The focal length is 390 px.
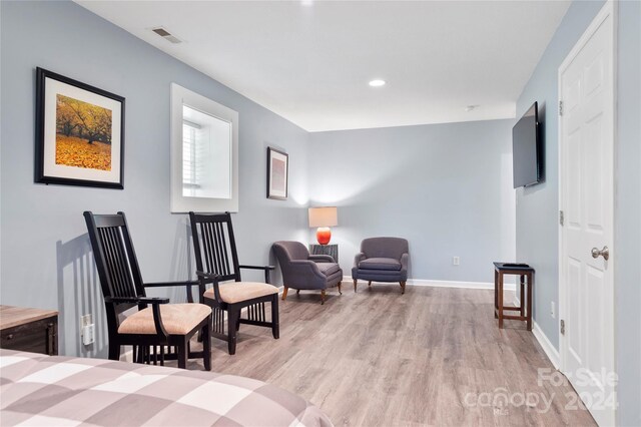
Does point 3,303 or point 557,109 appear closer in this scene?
point 3,303

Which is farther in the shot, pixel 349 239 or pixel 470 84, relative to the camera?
pixel 349 239

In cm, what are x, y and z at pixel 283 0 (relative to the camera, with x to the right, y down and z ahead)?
(-23, -136, 247)

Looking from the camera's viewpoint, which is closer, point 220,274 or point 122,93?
point 122,93

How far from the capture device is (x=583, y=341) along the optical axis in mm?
2217

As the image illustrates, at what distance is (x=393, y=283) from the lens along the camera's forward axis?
5961 mm

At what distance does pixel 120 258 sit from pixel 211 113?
1.82 meters

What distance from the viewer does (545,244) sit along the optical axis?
10.3 feet

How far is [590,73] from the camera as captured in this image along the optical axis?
2.10 metres

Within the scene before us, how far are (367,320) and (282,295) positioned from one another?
149 cm

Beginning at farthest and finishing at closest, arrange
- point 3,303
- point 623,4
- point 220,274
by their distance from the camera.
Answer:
point 220,274
point 3,303
point 623,4

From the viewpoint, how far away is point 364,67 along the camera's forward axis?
11.9 feet

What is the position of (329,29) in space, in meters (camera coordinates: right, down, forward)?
(0.06, -1.36, 2.86)

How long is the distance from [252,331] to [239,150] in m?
1.98

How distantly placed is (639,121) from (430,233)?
14.7 ft

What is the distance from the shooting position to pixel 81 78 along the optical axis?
2.53 metres

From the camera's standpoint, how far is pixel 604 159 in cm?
192

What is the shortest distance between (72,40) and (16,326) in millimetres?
1813

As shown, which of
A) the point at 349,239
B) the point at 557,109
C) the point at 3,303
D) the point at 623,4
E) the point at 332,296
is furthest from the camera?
the point at 349,239

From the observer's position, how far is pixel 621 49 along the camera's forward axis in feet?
5.71

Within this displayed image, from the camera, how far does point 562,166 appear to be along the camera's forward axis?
2580mm

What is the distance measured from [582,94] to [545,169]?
97 centimetres

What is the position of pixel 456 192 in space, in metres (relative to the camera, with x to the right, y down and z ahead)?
(2.06, -0.31, 5.88)
